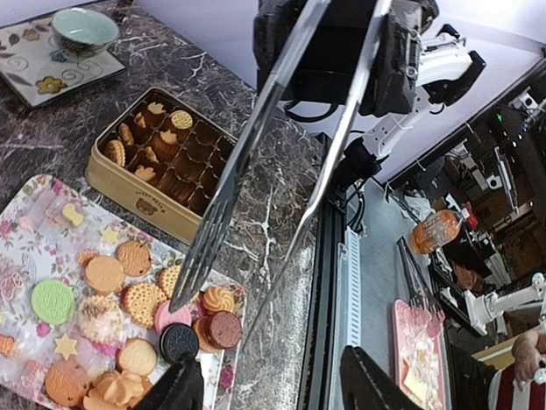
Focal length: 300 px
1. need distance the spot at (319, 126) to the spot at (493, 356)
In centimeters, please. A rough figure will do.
I'd say 236cm.
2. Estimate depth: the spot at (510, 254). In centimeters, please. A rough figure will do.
Looks like 383cm.
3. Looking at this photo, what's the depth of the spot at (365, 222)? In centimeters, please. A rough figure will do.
Roughly 73cm from the viewpoint.
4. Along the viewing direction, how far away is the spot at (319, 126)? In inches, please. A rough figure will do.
Depth: 34in.
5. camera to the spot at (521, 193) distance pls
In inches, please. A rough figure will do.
Approximately 152in.
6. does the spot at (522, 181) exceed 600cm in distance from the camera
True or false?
False.
